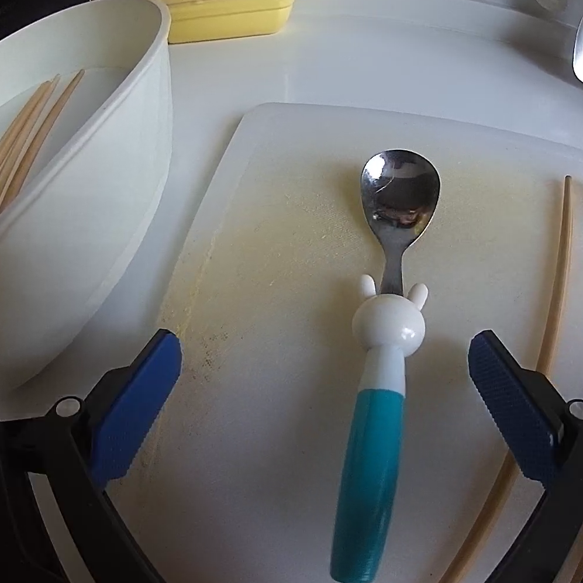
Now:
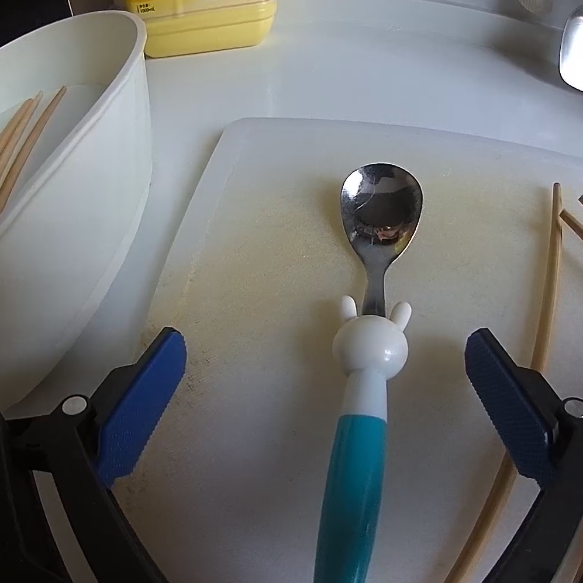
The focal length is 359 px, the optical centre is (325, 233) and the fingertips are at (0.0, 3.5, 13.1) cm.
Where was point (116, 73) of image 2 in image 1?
[141, 55]
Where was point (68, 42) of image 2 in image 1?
[88, 26]
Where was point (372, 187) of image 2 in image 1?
[393, 171]
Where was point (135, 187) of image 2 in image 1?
[155, 168]
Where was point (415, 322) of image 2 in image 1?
[431, 303]
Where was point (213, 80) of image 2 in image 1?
[232, 67]
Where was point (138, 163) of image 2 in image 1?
[160, 144]
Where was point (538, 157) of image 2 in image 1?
[551, 150]
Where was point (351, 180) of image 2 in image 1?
[372, 164]
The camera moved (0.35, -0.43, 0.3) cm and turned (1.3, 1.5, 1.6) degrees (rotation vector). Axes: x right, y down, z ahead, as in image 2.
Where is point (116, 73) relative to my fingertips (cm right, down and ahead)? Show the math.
Match in image 1: (141, 55)
Lens distortion: large, but it mostly cancels out here
Without the rotation = (141, 55) rotated by (-1.3, -1.5, -1.6) degrees = (126, 68)
Parallax in x = 126 − 116 = 10 px
Pixels from centre = 126 − 325 = -199 px
Depth = (focal length × move right − pixels from centre × move ahead) / parallax = (359 × 0.35 − (-199) × 0.3) / 10 = (125.65 − (-59.7)) / 10 = 185.35 / 10 = 18.5 cm
Right of the camera ≈ -13.4 cm
Down from the camera ≈ -10.1 cm
From the fingertips = (right, down, depth) − fingertips = (-13.4, -10.1, 18.5) − (0.0, 3.5, 13.1) = (-13.4, -13.6, 5.4) cm
Is that point where the fingertips would close? no
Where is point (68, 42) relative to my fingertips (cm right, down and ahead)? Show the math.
Match in image 1: (88, 26)
Lens distortion: too large to triangulate
Estimated depth ≈ 18.7 cm
Right of the camera ≈ -19.1 cm
Down from the camera ≈ -14.1 cm
From the fingertips = (right, down, depth) − fingertips = (-19.1, -14.1, 18.7) − (0.0, 3.5, 13.1) = (-19.1, -17.6, 5.6) cm
Is that point where the fingertips would close? no
